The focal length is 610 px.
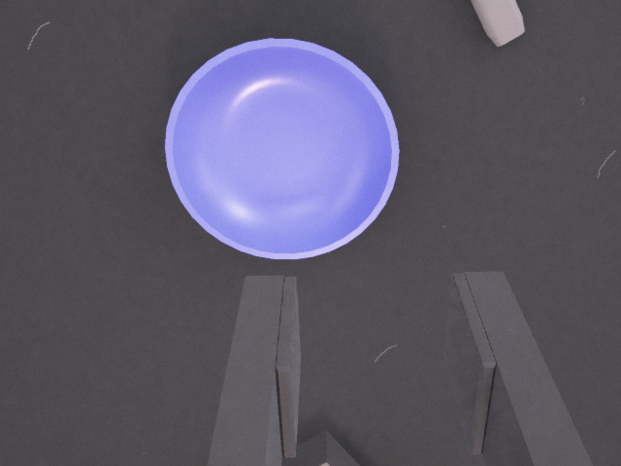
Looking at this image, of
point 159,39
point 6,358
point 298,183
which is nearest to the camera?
point 159,39

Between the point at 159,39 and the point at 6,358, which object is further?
the point at 6,358

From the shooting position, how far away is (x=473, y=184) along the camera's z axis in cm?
28.6

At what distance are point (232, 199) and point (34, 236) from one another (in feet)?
0.337

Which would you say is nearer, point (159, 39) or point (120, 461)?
point (159, 39)

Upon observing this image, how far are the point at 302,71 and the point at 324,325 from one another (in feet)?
0.444

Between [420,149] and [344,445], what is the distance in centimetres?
18.7

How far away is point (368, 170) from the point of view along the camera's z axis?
271mm

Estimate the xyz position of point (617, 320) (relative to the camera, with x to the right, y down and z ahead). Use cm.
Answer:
(16.2, 4.6, 31.9)

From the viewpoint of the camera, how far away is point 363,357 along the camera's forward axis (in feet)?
1.096

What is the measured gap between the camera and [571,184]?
0.284 m

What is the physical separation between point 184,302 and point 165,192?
0.062 m

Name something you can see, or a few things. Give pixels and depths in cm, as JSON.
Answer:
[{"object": "bowl", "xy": [281, 149], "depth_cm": 27.5}]

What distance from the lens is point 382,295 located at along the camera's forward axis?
0.315 metres

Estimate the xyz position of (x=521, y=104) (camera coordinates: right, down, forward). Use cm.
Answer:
(9.3, -5.7, 26.7)

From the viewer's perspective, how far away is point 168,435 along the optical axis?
36.4cm

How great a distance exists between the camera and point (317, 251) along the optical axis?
0.903 ft

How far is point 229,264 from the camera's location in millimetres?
309
